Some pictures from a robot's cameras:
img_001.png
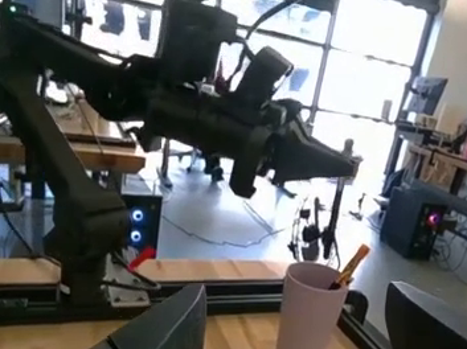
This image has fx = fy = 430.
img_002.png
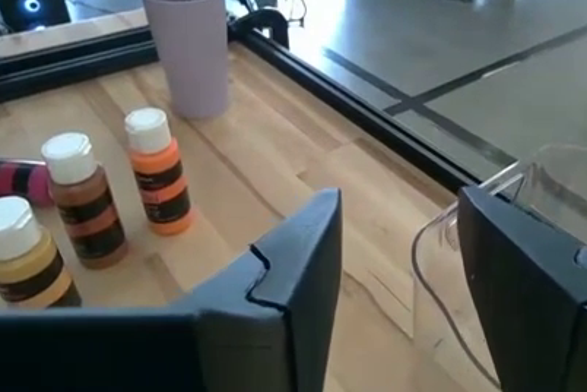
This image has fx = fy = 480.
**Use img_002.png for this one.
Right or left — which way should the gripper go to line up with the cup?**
Left

